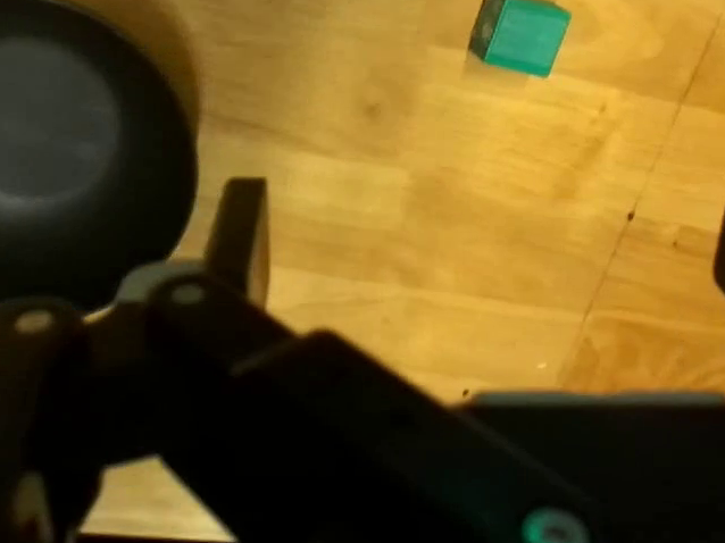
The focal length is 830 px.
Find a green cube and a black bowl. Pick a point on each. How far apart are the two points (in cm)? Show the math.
Green cube: pixel (530, 34), depth ≈ 43.8 cm
Black bowl: pixel (25, 127), depth ≈ 43.0 cm
Offset across the image ≈ 26.6 cm
Depth offset = 43.8 - 43.0 = 0.8 cm
Straight-line distance = √(offset across the image² + depth offset²) = √(26.6² + 0.8²) = 26.6 cm
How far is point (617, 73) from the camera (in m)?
0.470
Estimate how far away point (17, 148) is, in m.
0.433
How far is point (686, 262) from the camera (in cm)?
52.5
